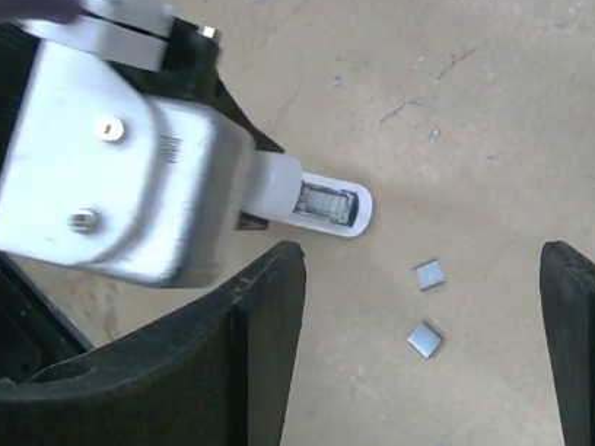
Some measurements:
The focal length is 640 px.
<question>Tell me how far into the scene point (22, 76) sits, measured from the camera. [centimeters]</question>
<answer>approx. 20.5 cm</answer>
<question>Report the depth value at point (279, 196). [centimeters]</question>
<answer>approx. 27.2 cm</answer>
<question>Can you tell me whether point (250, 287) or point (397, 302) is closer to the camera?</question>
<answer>point (250, 287)</answer>
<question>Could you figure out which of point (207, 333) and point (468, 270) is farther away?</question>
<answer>point (468, 270)</answer>
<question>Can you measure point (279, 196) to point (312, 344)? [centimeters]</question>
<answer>approx. 12.1 cm</answer>
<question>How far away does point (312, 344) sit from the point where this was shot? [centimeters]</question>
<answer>approx. 36.2 cm</answer>
